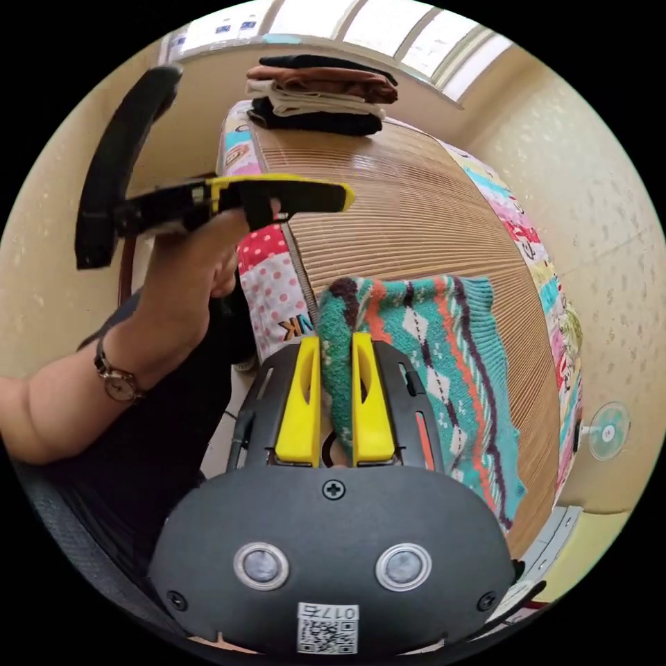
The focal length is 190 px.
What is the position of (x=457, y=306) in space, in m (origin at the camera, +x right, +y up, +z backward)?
(0.184, 0.049, -0.253)

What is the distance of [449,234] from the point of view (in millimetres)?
360

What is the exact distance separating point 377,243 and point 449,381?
234 mm

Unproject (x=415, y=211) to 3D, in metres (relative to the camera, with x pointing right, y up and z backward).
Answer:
(0.175, 0.275, -0.343)

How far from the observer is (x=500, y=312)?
35.9 centimetres

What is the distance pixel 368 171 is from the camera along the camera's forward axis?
1.113 ft

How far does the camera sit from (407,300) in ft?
0.740

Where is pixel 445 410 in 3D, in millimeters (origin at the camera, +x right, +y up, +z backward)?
(138, -88, -210)

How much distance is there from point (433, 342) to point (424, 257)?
0.583ft

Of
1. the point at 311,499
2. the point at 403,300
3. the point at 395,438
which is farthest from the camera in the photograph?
the point at 403,300

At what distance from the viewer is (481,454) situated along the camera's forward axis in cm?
23.1

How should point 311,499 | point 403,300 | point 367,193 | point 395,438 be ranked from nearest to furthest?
point 311,499
point 395,438
point 403,300
point 367,193

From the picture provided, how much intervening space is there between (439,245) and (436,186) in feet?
0.911

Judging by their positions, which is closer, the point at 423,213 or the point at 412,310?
the point at 412,310

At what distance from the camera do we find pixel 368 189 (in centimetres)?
31.9

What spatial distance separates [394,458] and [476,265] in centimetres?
49.0

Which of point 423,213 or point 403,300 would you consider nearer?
point 403,300

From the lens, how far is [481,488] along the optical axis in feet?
0.712

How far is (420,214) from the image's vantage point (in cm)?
34.6

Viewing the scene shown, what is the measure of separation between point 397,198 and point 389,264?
200mm

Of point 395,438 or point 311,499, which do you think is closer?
point 311,499

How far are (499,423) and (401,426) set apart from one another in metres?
0.347

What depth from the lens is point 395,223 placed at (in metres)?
0.313
